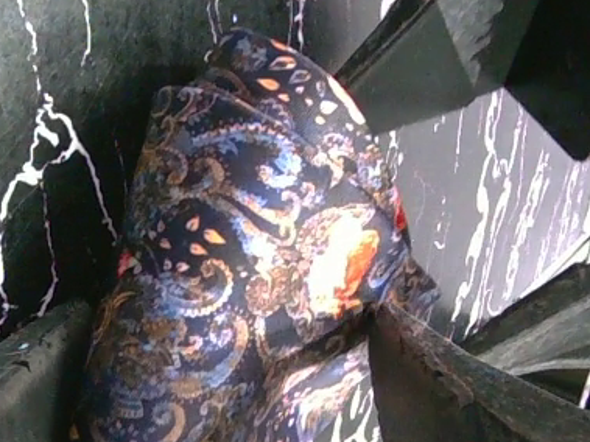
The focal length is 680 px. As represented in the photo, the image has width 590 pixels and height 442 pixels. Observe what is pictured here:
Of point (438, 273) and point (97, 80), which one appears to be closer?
point (97, 80)

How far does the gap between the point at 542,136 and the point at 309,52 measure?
31.5 cm

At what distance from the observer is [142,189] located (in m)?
0.13

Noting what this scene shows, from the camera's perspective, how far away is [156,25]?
0.478ft

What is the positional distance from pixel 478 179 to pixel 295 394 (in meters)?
0.27

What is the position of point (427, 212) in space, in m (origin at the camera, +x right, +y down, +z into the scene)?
(0.060, -0.004, 0.318)

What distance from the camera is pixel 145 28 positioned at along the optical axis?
143 millimetres

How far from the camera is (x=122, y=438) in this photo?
11.5cm

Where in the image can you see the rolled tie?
(245,277)

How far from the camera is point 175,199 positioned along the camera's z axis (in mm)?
121

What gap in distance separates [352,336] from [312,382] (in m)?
0.01

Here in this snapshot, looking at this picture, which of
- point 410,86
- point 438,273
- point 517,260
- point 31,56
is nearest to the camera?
point 31,56

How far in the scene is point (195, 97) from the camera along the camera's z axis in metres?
0.13

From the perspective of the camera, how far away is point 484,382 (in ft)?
0.32

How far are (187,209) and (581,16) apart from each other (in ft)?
0.44

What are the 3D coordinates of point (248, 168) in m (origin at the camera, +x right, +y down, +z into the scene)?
(-0.009, -0.009, 0.121)

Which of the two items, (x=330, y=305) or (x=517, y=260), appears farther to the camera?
(x=517, y=260)

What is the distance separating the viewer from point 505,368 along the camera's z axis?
15.3 cm
